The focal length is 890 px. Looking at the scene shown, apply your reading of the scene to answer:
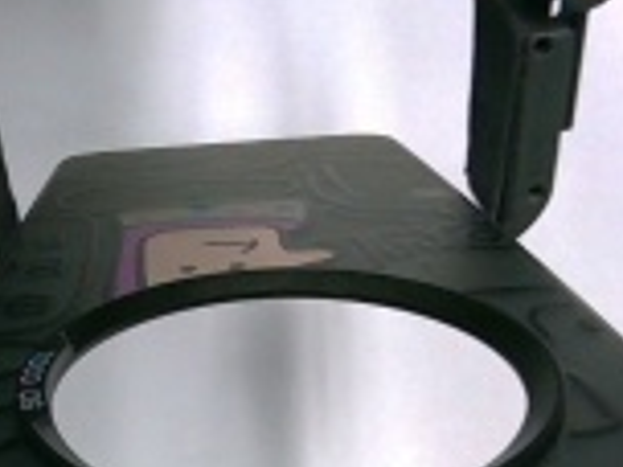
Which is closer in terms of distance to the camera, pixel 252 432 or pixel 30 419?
pixel 30 419

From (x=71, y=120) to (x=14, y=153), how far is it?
21mm

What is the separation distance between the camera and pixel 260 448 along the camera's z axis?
0.780ft

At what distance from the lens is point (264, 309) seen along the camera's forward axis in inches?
10.09

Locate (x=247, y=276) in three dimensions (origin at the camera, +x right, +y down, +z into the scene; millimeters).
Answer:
(-10, 6, 130)

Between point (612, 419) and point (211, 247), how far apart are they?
7.2 cm

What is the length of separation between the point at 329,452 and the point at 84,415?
68 millimetres

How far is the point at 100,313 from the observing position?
114 millimetres

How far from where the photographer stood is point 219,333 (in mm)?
252

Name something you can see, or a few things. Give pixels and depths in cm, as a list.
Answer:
- phone case [301, 460]: 23.7 cm

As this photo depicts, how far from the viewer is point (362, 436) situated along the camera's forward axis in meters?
0.241

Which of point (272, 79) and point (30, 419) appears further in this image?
point (272, 79)

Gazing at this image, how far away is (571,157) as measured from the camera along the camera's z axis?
285 millimetres

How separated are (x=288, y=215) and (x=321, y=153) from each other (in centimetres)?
4.2

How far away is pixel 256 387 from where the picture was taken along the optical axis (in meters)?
0.245

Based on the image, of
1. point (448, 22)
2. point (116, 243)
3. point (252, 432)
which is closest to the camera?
point (116, 243)

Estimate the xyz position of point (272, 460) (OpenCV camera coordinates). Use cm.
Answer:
(-1.1, 6.1, 23.6)

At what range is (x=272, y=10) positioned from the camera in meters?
0.303
